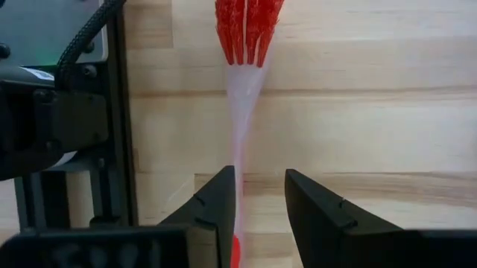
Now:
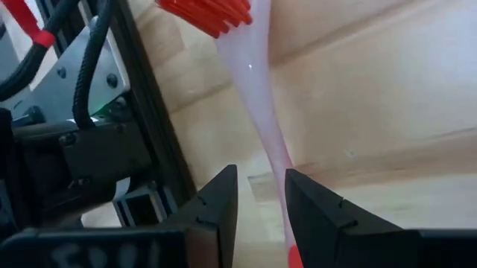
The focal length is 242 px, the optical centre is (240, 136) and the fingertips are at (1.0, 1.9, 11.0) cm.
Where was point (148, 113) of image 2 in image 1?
[114, 91]
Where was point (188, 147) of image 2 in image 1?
[141, 133]
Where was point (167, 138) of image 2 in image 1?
[124, 119]
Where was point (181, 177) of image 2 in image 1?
[127, 161]
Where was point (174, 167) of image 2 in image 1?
[121, 149]
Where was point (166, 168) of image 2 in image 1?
[118, 149]
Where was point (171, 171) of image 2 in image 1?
[121, 153]
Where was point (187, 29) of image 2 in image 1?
[188, 34]
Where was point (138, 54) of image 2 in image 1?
[118, 30]
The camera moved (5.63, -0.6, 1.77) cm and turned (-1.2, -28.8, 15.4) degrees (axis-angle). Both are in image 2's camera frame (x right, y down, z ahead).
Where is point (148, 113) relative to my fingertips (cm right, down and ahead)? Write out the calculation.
Match in image 1: (114, 91)
Lens distortion: small
Corrected for the turn = (114, 91) rotated by (1.2, 28.8, -15.4) degrees = (237, 107)
Disparity in x = 237 - 148 = 89 px
Pixels from centre = 237 - 240 = -3 px
Depth = (focal length * move right - pixels from centre * move ahead) / disparity = (242 * 5.63 - (-3) * 1.77) / 89 = (1362.46 - (-5.31)) / 89 = 1367.77 / 89 = 15.4 cm
Right of the camera = (x - centre x) * depth / focal length = (148 - 240) * 15.4 / 242 = -5.9 cm
Down from the camera = (y - centre y) * depth / focal length = (113 - 136) * 15.4 / 242 = -1.5 cm
Offset = (right, down, depth) - fingertips = (-5.9, -1.5, 15.4) - (1.0, 1.9, 11.0) = (-6.9, -3.4, 4.4) cm
Between the fingers? no
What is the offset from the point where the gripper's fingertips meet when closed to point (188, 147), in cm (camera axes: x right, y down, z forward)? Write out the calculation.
Match in image 1: (141, 133)
Lens distortion: small
Corrected for the turn = (141, 133) rotated by (1.2, 28.8, -15.4) degrees = (268, 137)
Disparity in x = 268 - 188 = 80 px
Pixels from centre = 268 - 240 = 28 px
Depth = (focal length * move right - pixels from centre * move ahead) / disparity = (242 * 5.63 - 28 * 1.77) / 80 = (1362.46 - 49.56) / 80 = 1312.9 / 80 = 16.4 cm
Right of the camera = (x - centre x) * depth / focal length = (188 - 240) * 16.4 / 242 = -3.5 cm
Down from the camera = (y - centre y) * depth / focal length = (147 - 136) * 16.4 / 242 = 0.7 cm
Offset = (right, down, depth) - fingertips = (-3.5, 0.7, 16.4) - (1.0, 1.9, 11.0) = (-4.5, -1.2, 5.4) cm
Between the fingers? no
